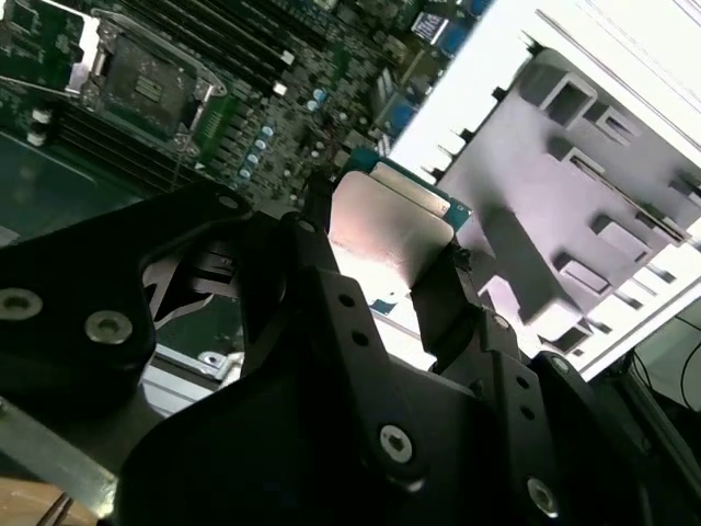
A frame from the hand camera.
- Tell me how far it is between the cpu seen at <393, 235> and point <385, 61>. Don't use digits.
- Twenty-two centimetres
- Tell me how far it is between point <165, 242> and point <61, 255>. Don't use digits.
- Two centimetres
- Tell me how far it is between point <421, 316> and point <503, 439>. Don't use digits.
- Seven centimetres
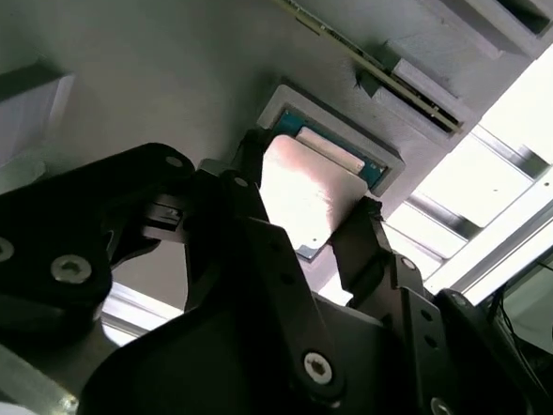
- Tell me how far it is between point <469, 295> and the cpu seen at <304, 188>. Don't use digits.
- Twelve centimetres
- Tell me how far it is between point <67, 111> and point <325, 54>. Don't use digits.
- Ten centimetres
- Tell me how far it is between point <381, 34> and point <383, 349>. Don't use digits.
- Ten centimetres
